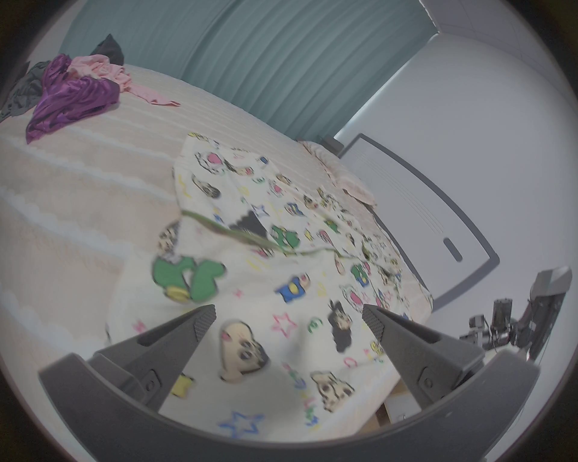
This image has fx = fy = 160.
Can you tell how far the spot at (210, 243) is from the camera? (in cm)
about 12.9 cm
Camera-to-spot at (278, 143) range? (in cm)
about 67.5 cm
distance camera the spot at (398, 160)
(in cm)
about 92.5 cm
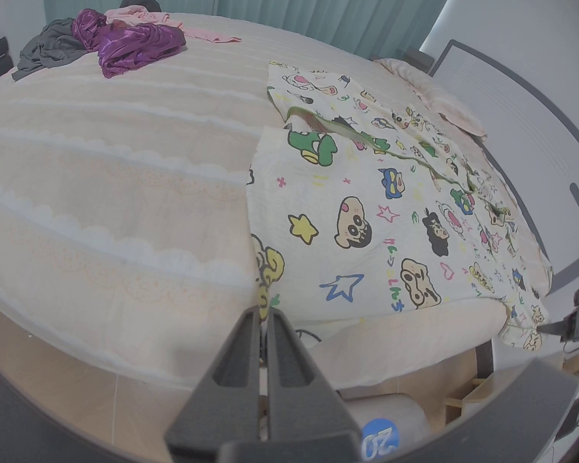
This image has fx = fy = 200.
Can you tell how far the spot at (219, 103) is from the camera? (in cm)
about 19.7 cm
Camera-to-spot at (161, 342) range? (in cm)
about 8.8 cm
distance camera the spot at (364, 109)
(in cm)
about 29.8 cm
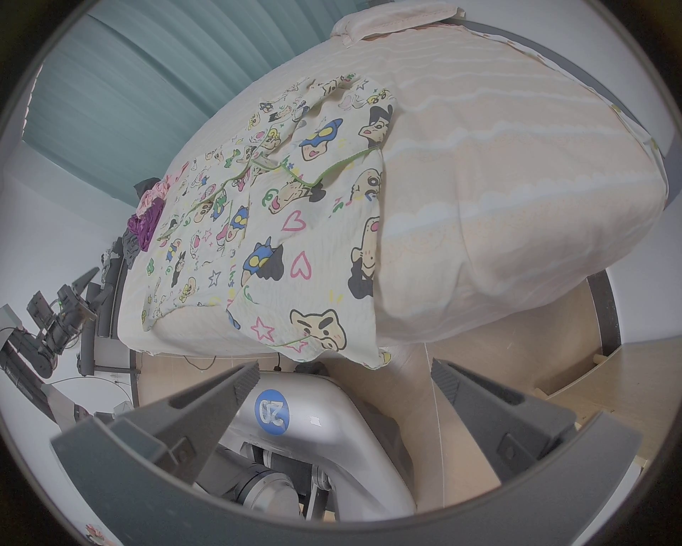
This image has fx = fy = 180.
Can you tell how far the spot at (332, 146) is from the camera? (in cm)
about 15.6 cm
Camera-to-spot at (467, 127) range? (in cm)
about 12.8 cm
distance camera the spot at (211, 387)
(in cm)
about 5.5 cm
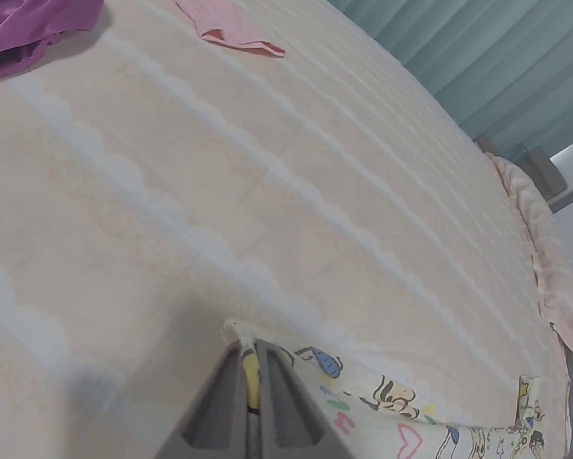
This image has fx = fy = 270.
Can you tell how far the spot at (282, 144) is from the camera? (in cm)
about 18.9 cm
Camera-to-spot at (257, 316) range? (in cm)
about 12.3 cm
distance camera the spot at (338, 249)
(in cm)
about 17.3 cm
